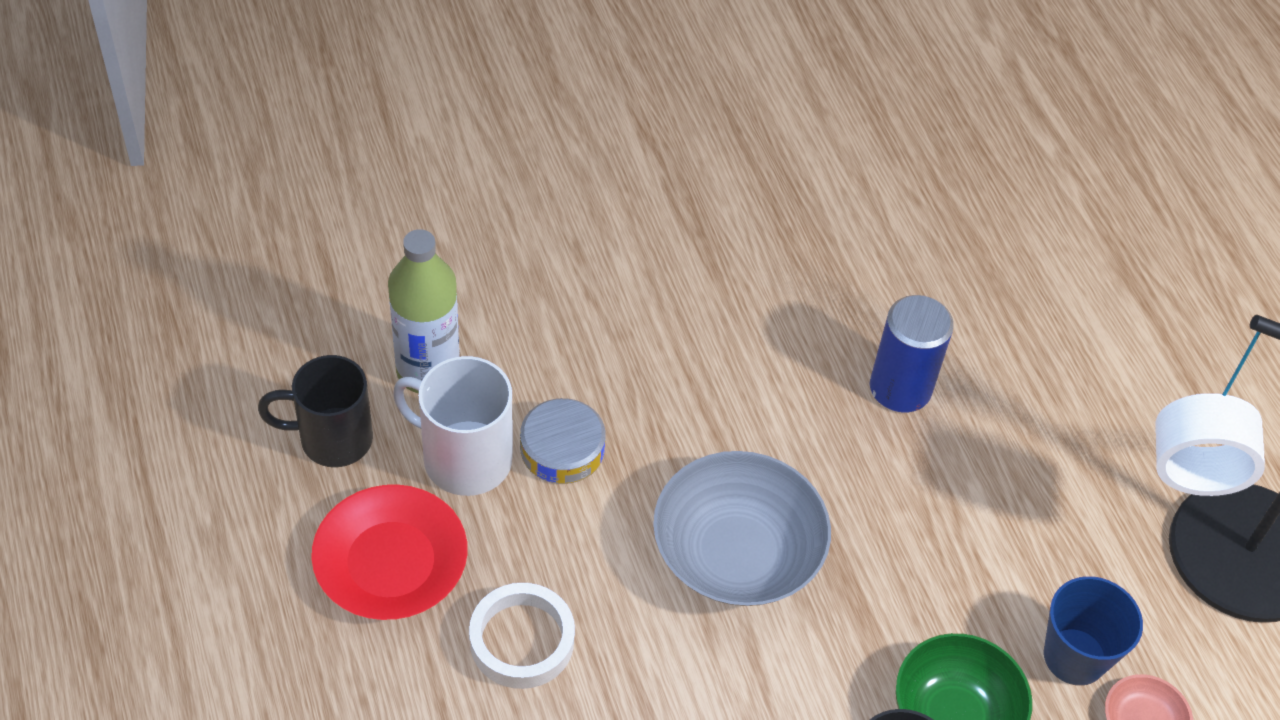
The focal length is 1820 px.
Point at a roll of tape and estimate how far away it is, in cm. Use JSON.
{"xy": [1209, 428], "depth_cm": 159.0}
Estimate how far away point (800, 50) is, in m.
2.18
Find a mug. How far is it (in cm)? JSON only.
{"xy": [327, 395], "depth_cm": 182.2}
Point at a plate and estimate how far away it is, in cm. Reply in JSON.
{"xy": [389, 552], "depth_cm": 174.9}
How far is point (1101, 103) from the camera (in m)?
2.16
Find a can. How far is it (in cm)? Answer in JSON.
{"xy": [562, 441], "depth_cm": 179.7}
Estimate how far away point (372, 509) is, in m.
1.77
